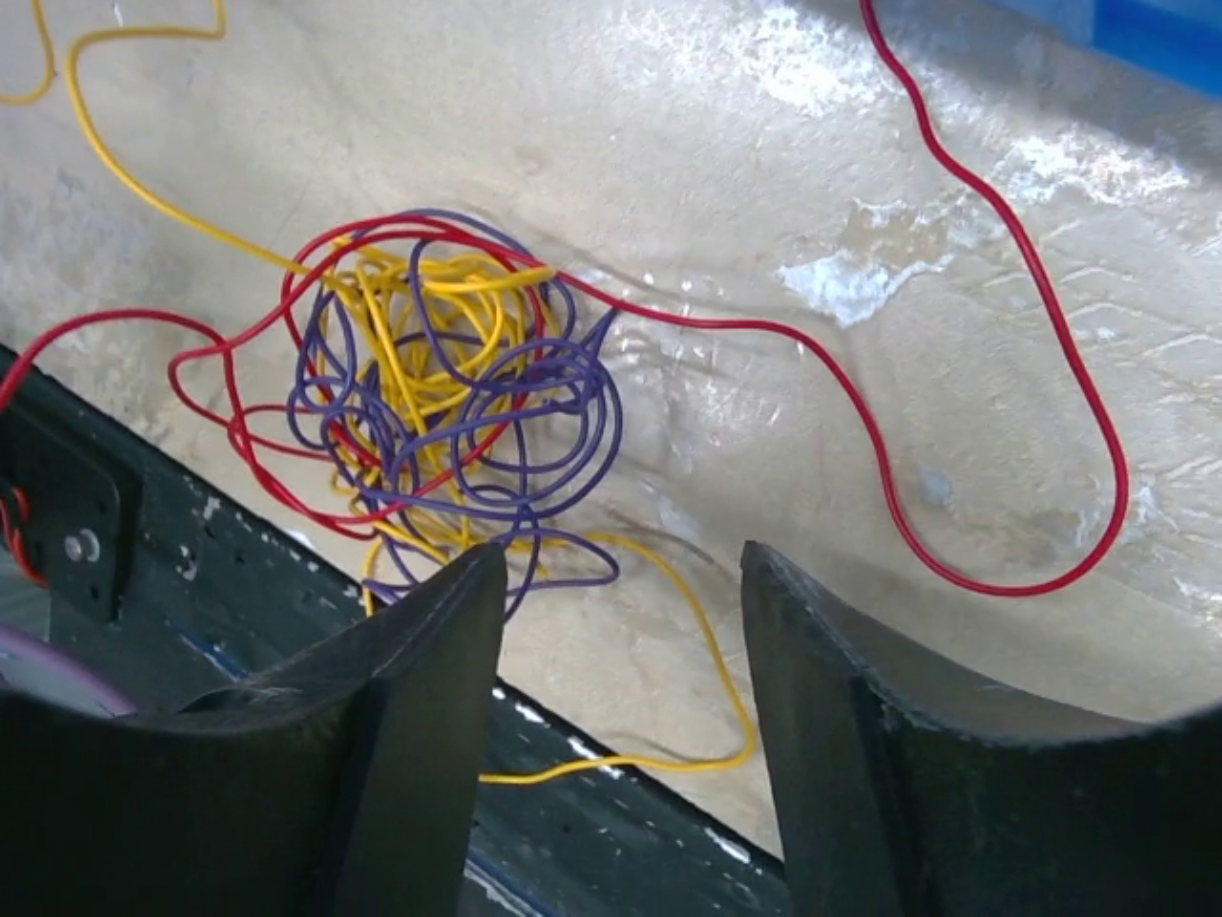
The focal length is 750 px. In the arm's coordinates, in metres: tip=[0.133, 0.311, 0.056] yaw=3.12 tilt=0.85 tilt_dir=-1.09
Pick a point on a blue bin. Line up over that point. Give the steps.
Blue bin: at (1165, 37)
Where the gripper would land: (705, 518)
Gap right in the image: about 0.083 m
Gap up in the image: about 0.085 m
Image right, in the arm's axes = (cos(yaw), sin(yaw)) = (cos(3.12), sin(3.12)) = (-1.000, 0.022)
Image up, in the arm's axes = (-sin(yaw), cos(yaw)) = (-0.022, -1.000)
Move = gap right * image right + gap up * image up = 0.083 * (-1.000, 0.022) + 0.085 * (-0.022, -1.000) = (-0.085, -0.083) m
Goal = tip + move = (0.133, 0.311) + (-0.085, -0.083) = (0.048, 0.228) m
Length of the move = sqrt((-0.085)^2 + (-0.083)^2) = 0.119 m
Lined up already (within 0.02 m)? 0.119 >= 0.02, so no
